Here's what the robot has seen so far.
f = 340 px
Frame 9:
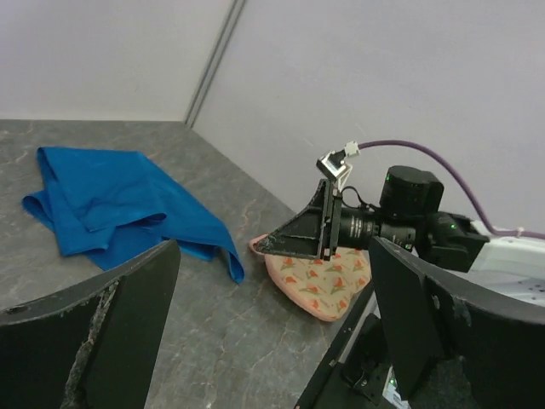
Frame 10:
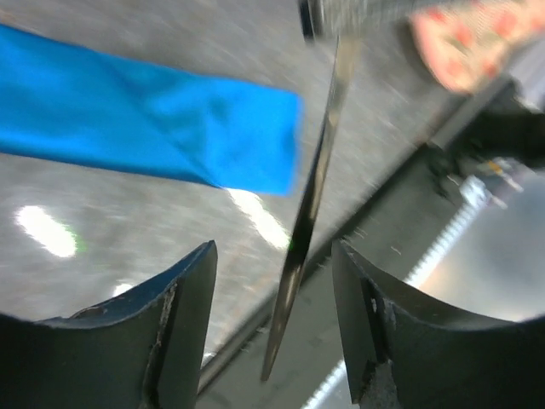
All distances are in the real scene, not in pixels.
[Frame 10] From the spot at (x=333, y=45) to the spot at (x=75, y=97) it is 23cm.
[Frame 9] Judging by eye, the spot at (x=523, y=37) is 62cm from the camera.
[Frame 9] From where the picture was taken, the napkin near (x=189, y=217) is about 63cm away.
